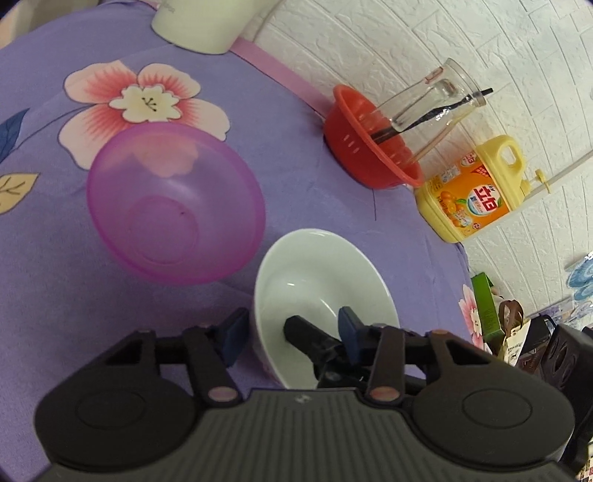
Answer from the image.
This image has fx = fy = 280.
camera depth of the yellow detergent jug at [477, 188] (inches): 16.3
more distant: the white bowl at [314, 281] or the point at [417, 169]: point at [417, 169]
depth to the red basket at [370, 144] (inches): 11.6
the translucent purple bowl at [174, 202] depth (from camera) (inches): 6.7
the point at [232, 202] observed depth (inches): 6.7
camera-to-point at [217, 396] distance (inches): 2.3
